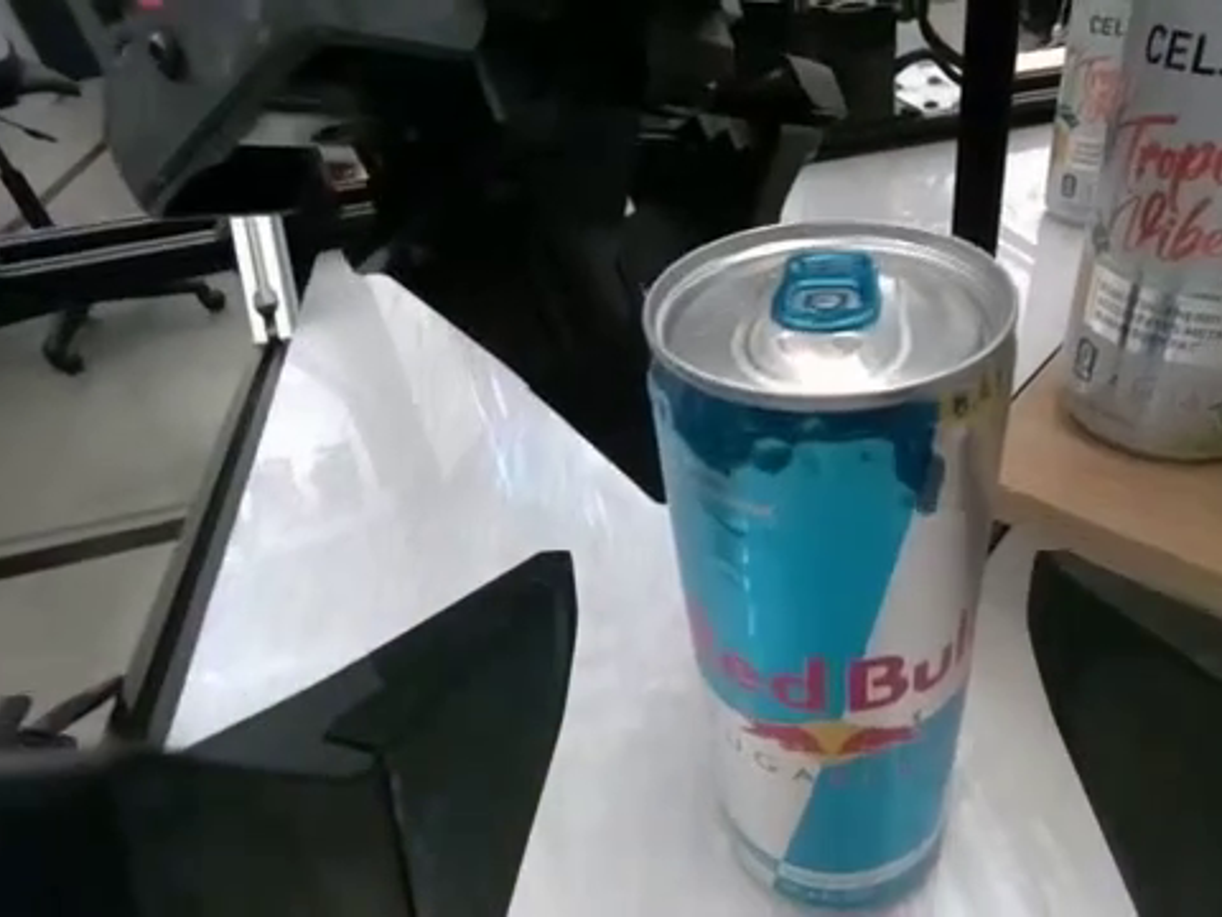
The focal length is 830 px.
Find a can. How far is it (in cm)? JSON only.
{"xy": [831, 327], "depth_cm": 10.8}
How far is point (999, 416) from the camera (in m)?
0.111
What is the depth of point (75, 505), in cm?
153.7
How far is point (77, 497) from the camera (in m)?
1.560
